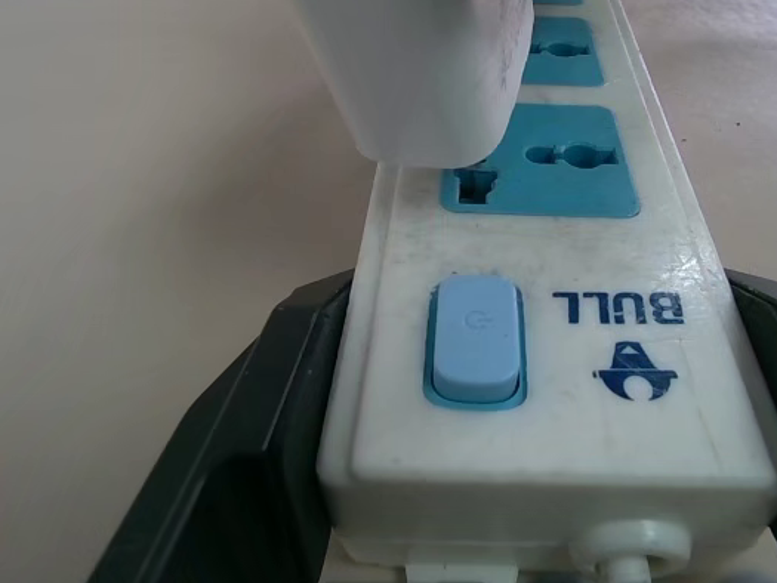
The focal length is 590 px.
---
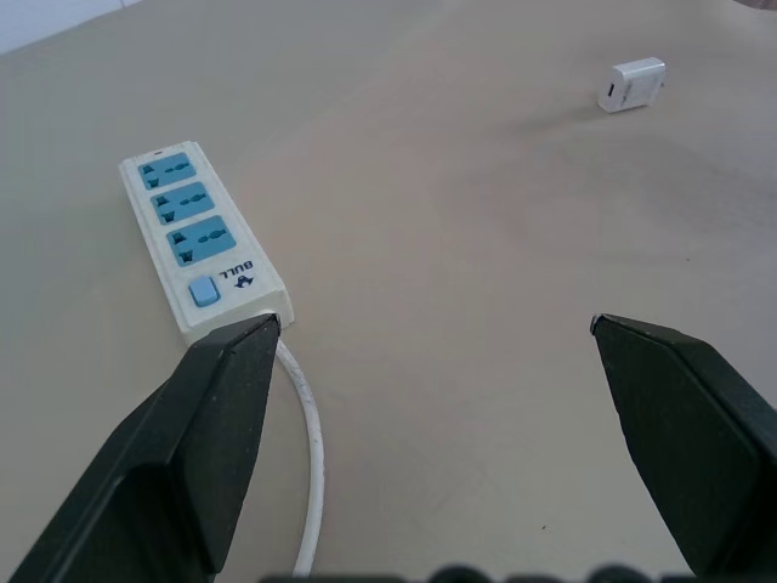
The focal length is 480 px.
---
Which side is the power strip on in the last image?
Left.

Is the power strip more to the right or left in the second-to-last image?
Right.

